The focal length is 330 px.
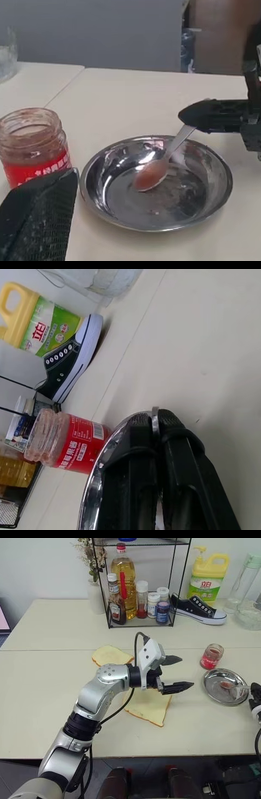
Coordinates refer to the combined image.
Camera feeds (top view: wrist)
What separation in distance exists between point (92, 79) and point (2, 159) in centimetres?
34.3

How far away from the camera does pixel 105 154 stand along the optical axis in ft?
1.12

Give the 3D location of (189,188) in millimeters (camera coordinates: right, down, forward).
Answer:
(57, 57, 317)

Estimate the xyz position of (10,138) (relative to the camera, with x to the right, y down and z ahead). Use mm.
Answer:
(-96, 7, 279)

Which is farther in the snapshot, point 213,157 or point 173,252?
point 213,157

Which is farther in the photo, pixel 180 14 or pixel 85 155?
pixel 180 14

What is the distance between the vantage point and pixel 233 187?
32.1cm

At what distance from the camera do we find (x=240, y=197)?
0.31 metres

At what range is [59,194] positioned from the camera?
0.09m

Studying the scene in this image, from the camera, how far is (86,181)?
0.31 metres

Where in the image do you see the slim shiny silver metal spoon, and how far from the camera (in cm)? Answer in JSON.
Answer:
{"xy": [152, 174], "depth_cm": 33.2}

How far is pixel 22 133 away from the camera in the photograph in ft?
0.93

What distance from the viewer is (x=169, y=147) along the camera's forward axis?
347 millimetres

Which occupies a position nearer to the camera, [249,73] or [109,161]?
[249,73]

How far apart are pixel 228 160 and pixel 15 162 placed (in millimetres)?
217

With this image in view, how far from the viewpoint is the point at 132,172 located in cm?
34.0

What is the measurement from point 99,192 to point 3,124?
102 millimetres

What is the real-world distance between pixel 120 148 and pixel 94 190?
5.9 cm
